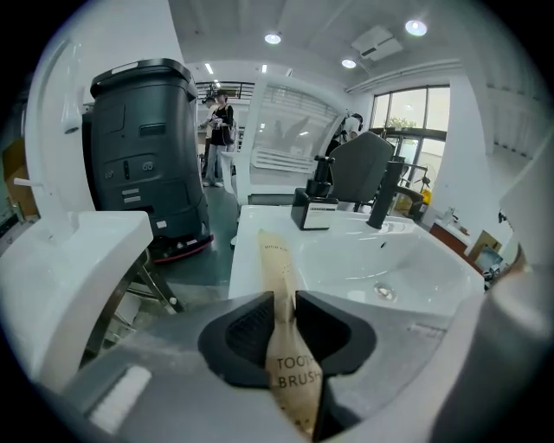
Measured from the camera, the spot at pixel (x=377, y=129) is 142 in away.
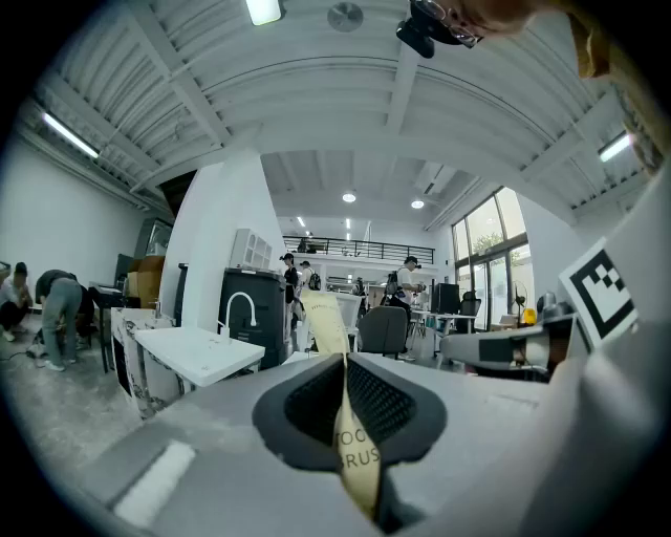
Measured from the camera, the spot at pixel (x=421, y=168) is 169 in away.
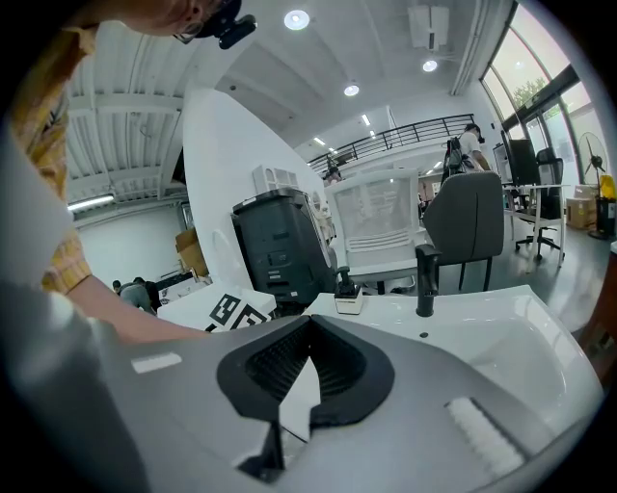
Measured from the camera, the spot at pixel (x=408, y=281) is 47 in away.
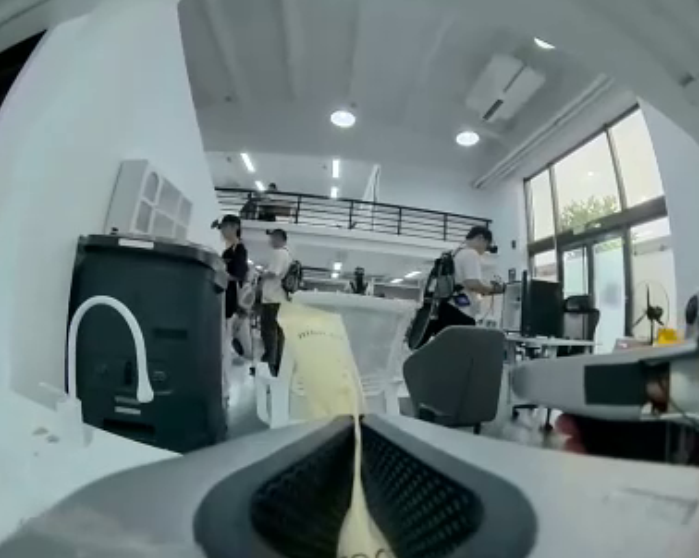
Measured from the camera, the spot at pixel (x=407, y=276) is 260 in away.
